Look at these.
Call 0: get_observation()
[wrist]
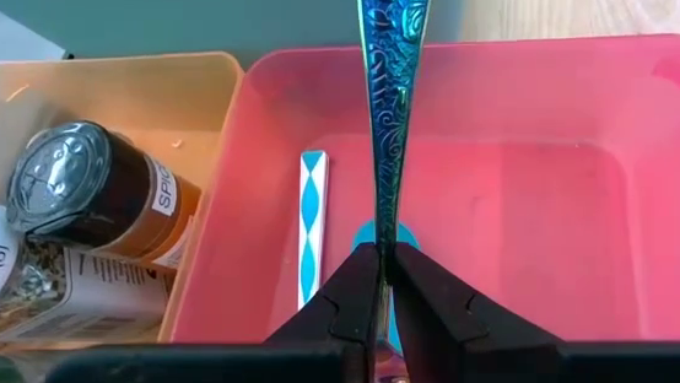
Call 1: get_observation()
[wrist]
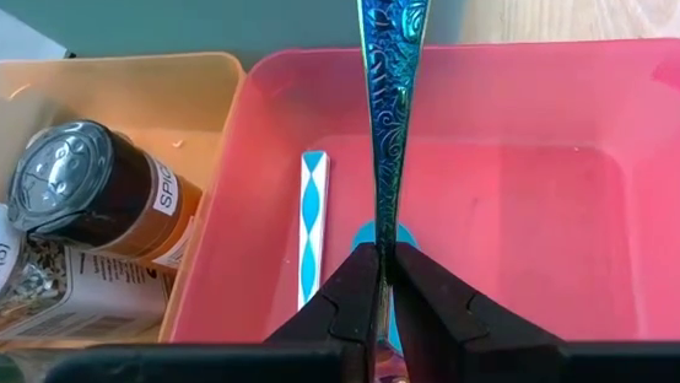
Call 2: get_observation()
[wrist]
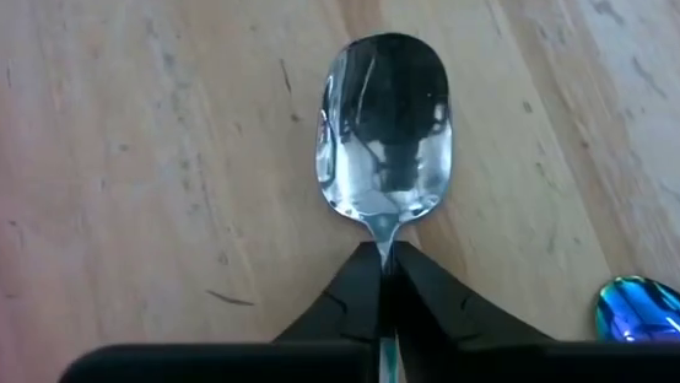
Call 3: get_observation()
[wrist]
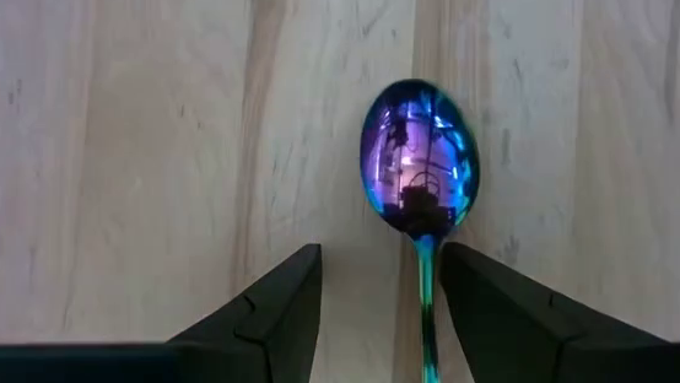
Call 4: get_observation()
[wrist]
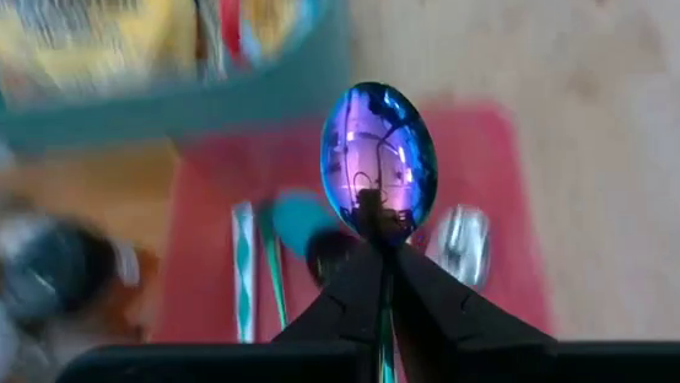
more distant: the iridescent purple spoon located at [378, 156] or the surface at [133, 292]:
The surface at [133, 292]
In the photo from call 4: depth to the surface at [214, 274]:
25.5 cm
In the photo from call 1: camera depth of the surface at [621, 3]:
22.0 cm
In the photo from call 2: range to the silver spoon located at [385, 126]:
9.0 cm
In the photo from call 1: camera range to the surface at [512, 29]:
23.2 cm
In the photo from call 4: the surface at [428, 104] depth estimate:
28.5 cm
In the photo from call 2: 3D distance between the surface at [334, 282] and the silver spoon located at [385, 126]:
3.6 cm
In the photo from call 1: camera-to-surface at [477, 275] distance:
18.8 cm
